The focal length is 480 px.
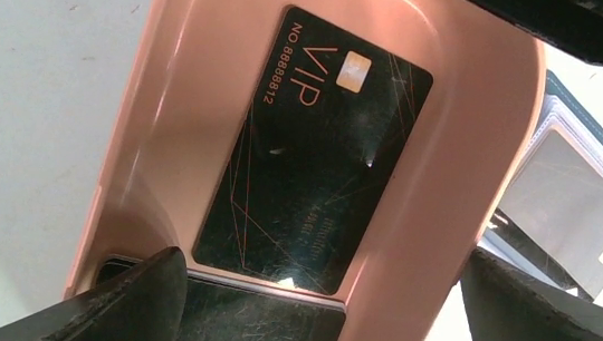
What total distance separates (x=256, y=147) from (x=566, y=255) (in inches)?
6.64

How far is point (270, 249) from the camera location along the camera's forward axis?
6.22 inches

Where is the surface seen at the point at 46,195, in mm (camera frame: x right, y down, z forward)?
(-87, 9, 169)

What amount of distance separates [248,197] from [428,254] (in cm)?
5.9

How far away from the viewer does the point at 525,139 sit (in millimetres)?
126

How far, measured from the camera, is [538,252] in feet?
0.724

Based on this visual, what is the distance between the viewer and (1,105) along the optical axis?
163 mm

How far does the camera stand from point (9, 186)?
16.5 cm

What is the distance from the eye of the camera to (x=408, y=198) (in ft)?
0.516

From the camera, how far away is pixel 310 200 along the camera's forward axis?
6.18 inches

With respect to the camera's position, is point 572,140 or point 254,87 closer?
point 254,87

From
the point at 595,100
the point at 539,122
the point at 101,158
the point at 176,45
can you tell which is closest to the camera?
the point at 176,45

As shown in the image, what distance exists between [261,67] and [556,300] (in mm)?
99

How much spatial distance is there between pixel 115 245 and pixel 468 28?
124mm

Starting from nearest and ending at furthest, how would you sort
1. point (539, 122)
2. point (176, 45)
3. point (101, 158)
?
point (176, 45) < point (101, 158) < point (539, 122)

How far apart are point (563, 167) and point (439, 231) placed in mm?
110

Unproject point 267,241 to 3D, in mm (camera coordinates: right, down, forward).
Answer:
(-11, 23, 157)

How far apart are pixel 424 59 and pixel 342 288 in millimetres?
82

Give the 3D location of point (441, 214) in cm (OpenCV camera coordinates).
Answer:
(4.3, 1.4, 14.5)

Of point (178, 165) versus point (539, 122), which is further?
point (539, 122)

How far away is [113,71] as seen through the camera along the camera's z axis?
17.2 centimetres

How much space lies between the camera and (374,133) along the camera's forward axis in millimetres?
155

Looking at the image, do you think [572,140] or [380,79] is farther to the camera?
[572,140]
